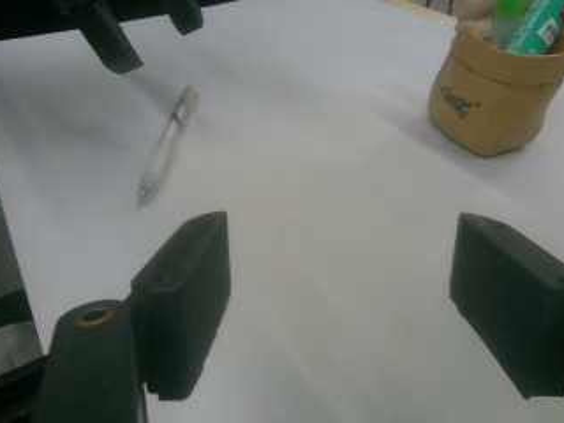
measured depth of the spot at pixel (62, 231) = 229 millimeters.
camera-to-tan cup at (499, 97) distance = 242 millimeters.
farther one between the pen at (168, 145) and the spot at pixel (304, 242) = The pen at (168, 145).
